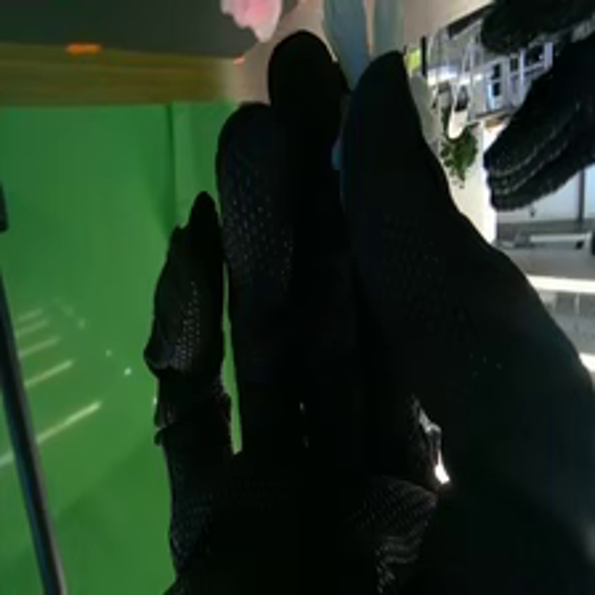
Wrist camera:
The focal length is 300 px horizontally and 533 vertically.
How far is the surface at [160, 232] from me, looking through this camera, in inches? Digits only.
45.5
